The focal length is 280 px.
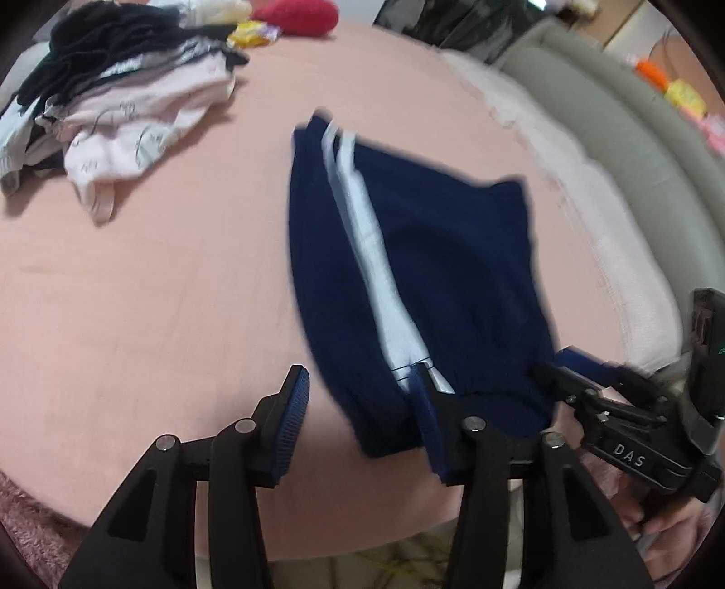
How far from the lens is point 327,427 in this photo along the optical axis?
0.414ft

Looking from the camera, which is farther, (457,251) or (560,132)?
(560,132)

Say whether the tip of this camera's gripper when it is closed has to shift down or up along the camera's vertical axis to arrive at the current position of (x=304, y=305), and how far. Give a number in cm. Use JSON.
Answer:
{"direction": "up", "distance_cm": 3.4}

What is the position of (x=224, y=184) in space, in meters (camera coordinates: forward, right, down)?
(0.162, -0.091, -0.081)

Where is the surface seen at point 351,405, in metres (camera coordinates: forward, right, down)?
(0.132, -0.003, 0.050)

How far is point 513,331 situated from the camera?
186 millimetres

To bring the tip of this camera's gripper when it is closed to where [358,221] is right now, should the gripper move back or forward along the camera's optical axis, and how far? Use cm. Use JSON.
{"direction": "forward", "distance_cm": 4.1}

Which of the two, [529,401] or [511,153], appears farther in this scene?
[511,153]

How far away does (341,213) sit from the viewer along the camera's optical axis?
6.63 inches

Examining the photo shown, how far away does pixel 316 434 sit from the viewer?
12.3 cm

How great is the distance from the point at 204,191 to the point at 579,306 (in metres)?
0.42

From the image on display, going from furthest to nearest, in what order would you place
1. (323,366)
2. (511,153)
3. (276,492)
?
1. (511,153)
2. (323,366)
3. (276,492)

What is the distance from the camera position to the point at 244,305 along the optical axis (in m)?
0.14

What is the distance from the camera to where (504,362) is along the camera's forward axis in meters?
0.17

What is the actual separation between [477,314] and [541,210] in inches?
12.29

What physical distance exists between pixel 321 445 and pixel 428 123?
15.71 inches

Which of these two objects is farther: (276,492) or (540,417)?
(540,417)

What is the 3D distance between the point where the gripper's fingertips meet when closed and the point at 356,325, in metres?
0.03

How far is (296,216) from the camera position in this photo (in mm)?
165

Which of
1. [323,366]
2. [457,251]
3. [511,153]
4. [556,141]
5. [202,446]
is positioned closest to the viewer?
[202,446]

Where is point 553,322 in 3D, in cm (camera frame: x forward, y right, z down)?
(23.7, 20.2, 2.0)

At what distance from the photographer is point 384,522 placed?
11.3cm

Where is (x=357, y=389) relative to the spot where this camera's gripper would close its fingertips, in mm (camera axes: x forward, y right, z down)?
(2, 0, 7)

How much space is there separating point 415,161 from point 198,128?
0.660 feet

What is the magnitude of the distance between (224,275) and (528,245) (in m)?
0.29

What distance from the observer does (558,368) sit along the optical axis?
162 millimetres

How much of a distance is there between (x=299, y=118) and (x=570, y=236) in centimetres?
45.9
